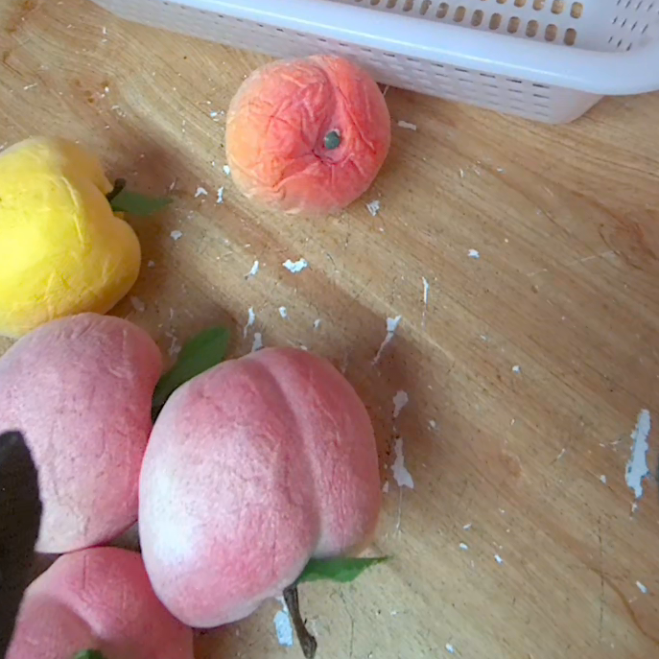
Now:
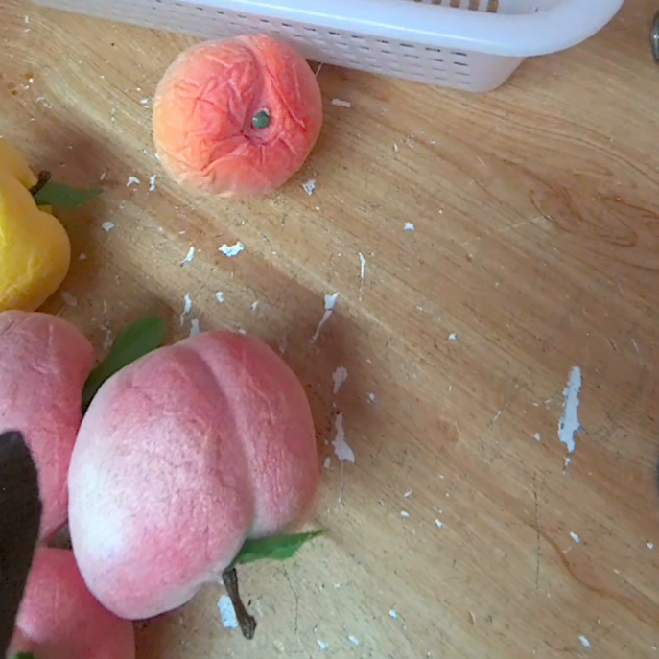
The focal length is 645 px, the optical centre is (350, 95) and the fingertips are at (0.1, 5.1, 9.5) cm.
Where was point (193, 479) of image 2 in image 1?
[262, 494]
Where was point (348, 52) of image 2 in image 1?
[424, 78]
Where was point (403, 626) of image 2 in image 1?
out of view
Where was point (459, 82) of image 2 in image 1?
[537, 113]
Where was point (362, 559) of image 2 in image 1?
[419, 589]
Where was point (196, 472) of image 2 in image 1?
[265, 487]
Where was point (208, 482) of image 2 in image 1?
[276, 498]
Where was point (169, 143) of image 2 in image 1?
[241, 158]
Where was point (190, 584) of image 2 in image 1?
[255, 598]
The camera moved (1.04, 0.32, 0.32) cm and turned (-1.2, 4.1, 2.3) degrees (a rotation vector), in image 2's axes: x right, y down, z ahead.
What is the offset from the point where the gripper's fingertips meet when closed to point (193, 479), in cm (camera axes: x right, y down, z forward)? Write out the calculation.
In image 1: (262, 494)
Lens distortion: small
Corrected for the turn = (262, 494) rotated by (1.2, -4.1, -2.3) degrees = (232, 484)
Shift in x = 232 - 193 = 39 px
Pixels from centre = 232 - 350 = -118 px
Depth = (focal length * move right - pixels from centre * move ahead) / shift = (645 * 1.04 - (-118) * 0.32) / 39 = (670.8 - (-37.76)) / 39 = 708.56 / 39 = 18.2 cm
Right of the camera ~ -4.4 cm
Down from the camera ~ 10.1 cm
From the fingertips = (right, down, depth) - fingertips = (-4.4, 10.1, 18.2) - (0.1, 5.1, 9.5) = (-4.5, 5.0, 8.7) cm
Would closing now pinch that exact spot? no
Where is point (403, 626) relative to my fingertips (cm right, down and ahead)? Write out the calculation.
In image 1: out of view, so can't triangulate
Estimated depth ~ 22.5 cm
Right of the camera ~ 1.8 cm
Down from the camera ~ 17.3 cm
From the fingertips = (right, down, depth) - fingertips = (1.8, 17.3, 22.5) - (0.1, 5.1, 9.5) = (1.7, 12.2, 13.0) cm
Would closing now pinch that exact spot? no
